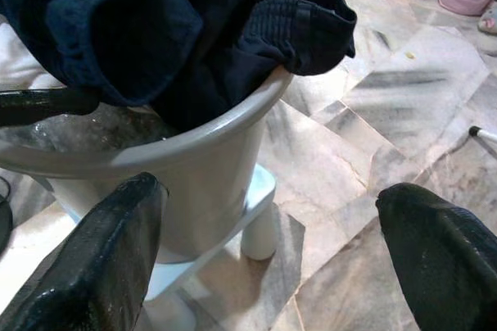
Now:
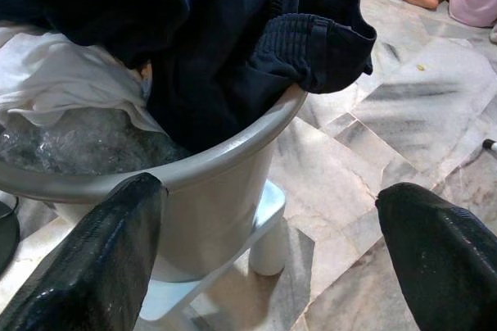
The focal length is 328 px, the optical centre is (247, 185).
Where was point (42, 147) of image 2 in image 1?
[37, 128]
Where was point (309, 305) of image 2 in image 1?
[299, 287]
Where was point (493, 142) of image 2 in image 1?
[479, 129]
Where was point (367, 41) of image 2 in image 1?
[347, 24]
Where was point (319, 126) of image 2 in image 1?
[310, 114]
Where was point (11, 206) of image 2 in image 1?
[4, 195]
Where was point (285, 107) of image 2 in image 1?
[271, 88]
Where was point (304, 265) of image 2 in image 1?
[294, 249]
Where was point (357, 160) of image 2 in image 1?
[347, 147]
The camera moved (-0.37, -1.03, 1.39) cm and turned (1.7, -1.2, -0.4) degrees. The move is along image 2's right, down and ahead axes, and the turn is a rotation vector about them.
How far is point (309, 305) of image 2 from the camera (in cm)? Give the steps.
Match in image 1: (299, 287)
Lens distortion: small
Corrected for the turn = (299, 287) rotated by (-1.7, 1.2, 0.4) degrees = (306, 299)
Shift in y = 299 - 305 = -6 px, too small to triangulate
Estimated depth: about 75.1 cm
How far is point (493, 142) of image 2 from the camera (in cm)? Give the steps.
Match in image 1: (479, 129)
Lens distortion: small
Corrected for the turn = (479, 129) rotated by (-1.7, 1.2, 0.4) degrees = (489, 140)
Shift in x = 489 - 493 = -4 px, too small to triangulate
Estimated depth: about 101.7 cm
